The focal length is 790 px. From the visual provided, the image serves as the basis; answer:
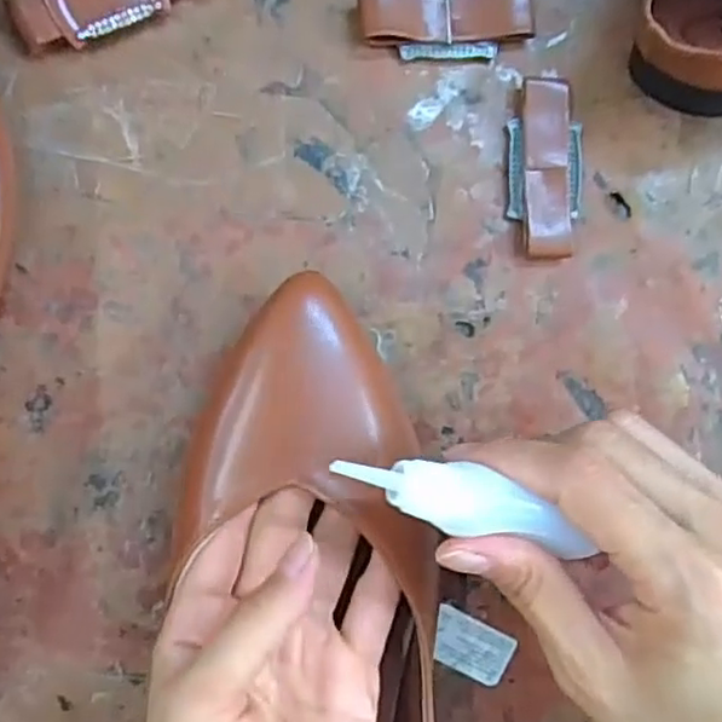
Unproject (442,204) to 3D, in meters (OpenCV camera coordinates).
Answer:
(0.031, -0.059, 0.298)

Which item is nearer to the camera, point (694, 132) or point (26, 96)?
point (26, 96)

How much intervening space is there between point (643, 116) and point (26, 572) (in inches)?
11.35

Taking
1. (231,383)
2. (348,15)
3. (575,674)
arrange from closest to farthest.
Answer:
(575,674)
(231,383)
(348,15)

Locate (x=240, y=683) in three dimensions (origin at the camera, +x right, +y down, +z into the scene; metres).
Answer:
(-0.032, 0.087, 0.213)

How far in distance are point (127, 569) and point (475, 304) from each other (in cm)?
16.0

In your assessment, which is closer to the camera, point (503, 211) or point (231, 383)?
point (231, 383)

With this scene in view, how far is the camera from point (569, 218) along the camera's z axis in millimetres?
299

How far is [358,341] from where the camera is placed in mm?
273

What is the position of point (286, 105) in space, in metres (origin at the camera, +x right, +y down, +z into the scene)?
(-0.028, -0.094, 0.289)

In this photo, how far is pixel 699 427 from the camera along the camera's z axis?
315 millimetres

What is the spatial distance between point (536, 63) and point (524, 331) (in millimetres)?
104

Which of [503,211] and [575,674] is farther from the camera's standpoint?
[503,211]

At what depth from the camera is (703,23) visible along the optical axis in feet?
0.929

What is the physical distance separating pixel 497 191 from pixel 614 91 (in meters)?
0.063

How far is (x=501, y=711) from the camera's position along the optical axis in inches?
11.95

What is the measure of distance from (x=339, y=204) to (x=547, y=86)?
0.090 meters

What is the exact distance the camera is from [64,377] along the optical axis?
0.917 ft

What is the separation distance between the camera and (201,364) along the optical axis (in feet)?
0.940

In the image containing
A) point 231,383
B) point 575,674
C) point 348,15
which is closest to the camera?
point 575,674

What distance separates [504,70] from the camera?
0.301 metres

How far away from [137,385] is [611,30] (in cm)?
22.7

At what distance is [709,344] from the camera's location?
31.3 centimetres
